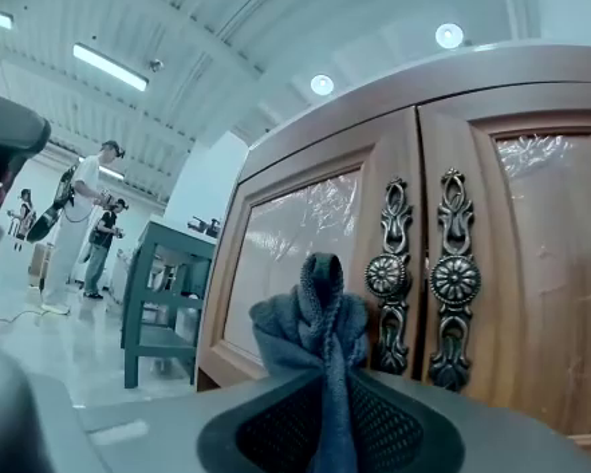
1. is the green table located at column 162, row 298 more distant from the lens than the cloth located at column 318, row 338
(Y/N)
Y
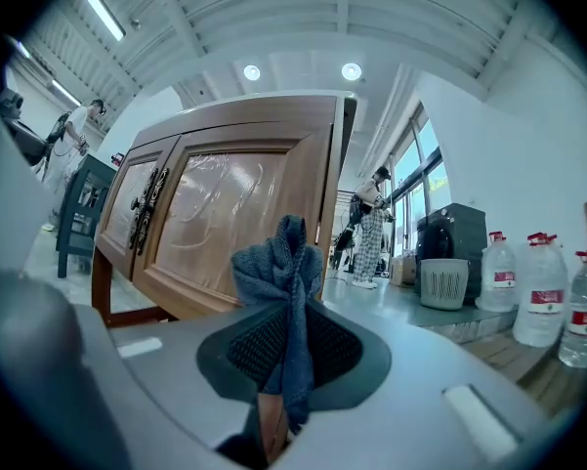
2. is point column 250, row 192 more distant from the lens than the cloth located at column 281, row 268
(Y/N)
Y
